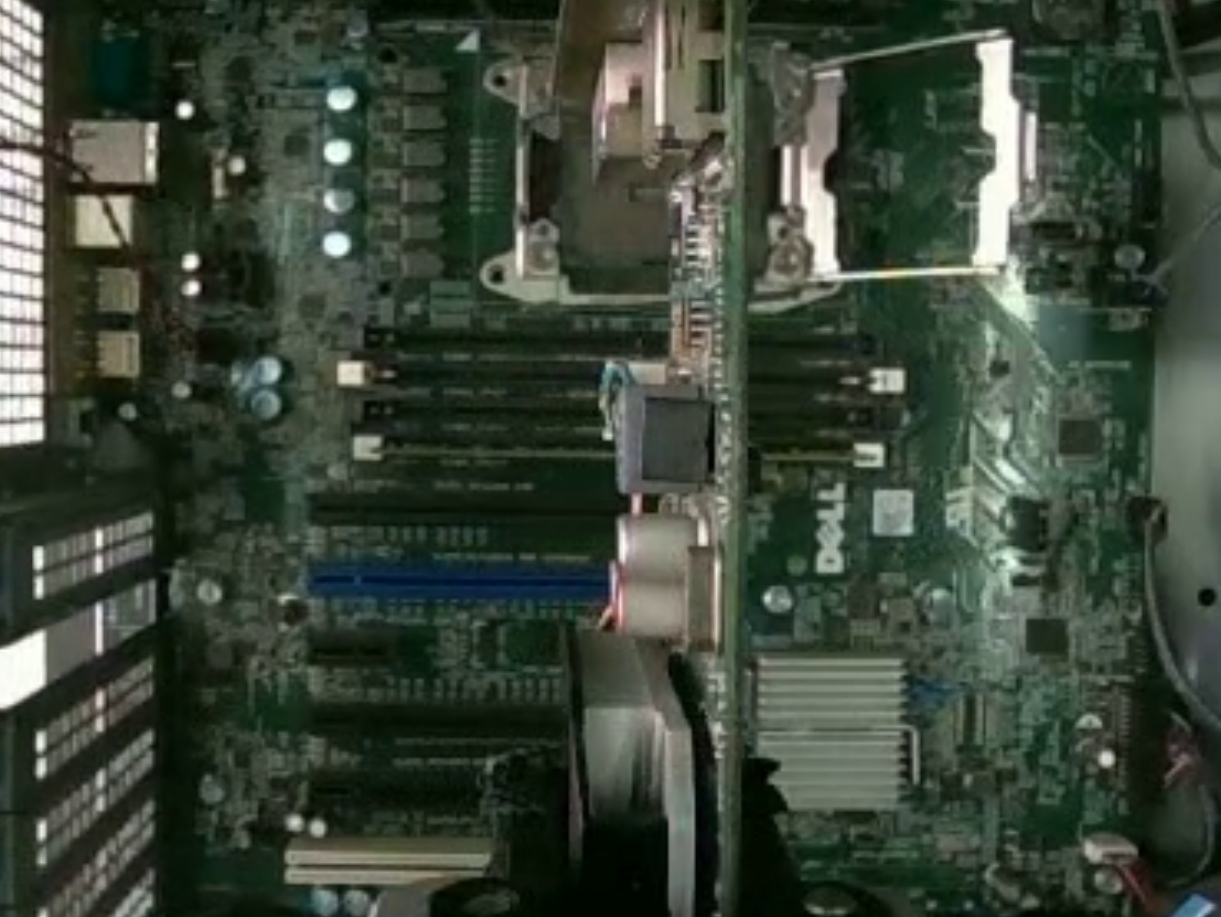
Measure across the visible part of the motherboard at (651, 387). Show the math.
Physical size ≈ 30.6 cm
Endpoints: (81, 387), (1149, 387)
Size in pixels = 1149 - 81 = 1068 px
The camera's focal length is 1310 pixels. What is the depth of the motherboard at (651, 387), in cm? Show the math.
Distance = focal length * physical size / size in pixels = 1310 * 30.6 / 1068 = 37.5 cm
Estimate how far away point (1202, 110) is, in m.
0.388
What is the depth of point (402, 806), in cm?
38.3
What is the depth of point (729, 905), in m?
0.114
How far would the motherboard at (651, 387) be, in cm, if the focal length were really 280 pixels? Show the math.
Distance = focal length * physical size / size in pixels = 280 * 30.6 / 1068 = 8.0 cm
